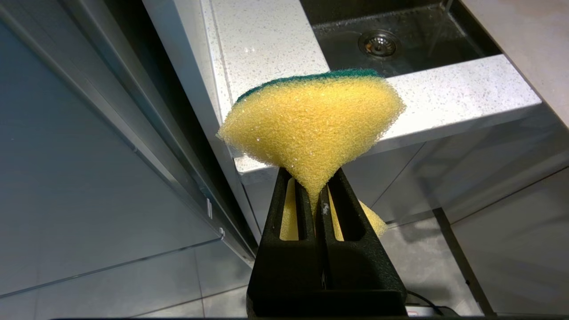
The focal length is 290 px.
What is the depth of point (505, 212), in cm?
79.1
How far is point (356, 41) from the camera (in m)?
0.747
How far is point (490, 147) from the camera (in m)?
0.565
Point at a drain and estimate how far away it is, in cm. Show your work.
Location: (378, 42)
Opposite edges: (359, 38), (400, 49)
Apparent size = √((400 − 359)² + (49 − 38)²) = 42 px
Actual size ≈ 10.8 cm
Distance = focal length × actual size / apparent size = 290 × 10.8 / 42 = 74.6 cm
